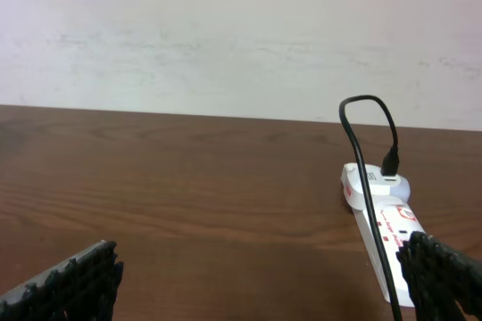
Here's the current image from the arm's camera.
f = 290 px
Please say if the black plug is on the left or right of the tool.
=> right
If I'm looking through this camera, how far away is the black plug, in meters?
=> 0.336
